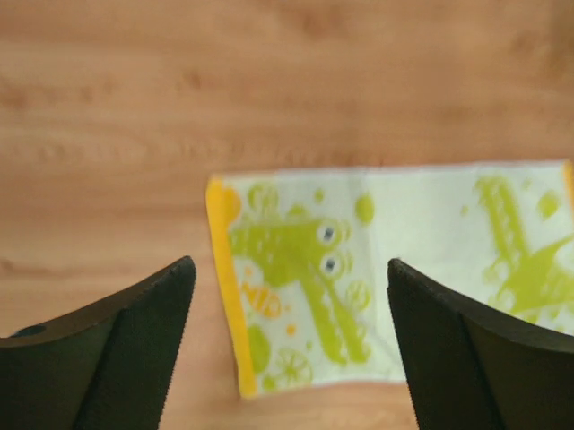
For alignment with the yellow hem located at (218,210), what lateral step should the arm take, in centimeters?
8.0cm left.
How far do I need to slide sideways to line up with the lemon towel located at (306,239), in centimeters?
1.5cm right.
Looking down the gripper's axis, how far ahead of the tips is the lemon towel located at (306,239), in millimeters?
156mm.
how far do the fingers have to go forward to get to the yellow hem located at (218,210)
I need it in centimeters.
17.0cm.
